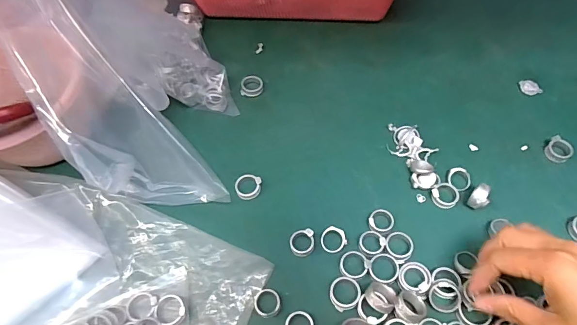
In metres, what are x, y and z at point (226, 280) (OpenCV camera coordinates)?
(-0.055, 0.105, 0.341)

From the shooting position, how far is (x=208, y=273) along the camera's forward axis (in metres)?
0.345

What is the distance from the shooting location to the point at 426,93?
444mm

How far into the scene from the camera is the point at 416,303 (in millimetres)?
320

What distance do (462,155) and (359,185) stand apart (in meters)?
0.114

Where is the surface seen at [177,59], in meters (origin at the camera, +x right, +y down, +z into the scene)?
(-0.132, -0.122, 0.458)

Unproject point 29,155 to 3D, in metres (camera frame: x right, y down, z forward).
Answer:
(-0.272, -0.007, 0.405)

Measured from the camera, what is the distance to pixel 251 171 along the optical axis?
0.396 meters

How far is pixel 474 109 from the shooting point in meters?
0.431

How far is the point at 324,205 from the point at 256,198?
6.8 cm

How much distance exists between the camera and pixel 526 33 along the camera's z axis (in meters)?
0.479

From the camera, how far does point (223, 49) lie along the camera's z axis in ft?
1.604

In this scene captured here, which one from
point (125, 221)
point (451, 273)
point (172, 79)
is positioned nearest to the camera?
point (451, 273)

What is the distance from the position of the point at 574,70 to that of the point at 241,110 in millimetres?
389

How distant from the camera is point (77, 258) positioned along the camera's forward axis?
1.130ft

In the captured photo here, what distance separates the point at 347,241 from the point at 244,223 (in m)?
0.099

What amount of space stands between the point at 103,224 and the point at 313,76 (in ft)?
0.913

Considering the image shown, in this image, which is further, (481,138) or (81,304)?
(481,138)

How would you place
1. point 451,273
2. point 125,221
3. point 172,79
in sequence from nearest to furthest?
point 451,273
point 125,221
point 172,79

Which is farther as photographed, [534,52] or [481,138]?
[534,52]

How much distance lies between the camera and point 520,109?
0.425 metres

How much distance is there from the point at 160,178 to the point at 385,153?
232 mm

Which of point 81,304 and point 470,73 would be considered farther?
point 470,73
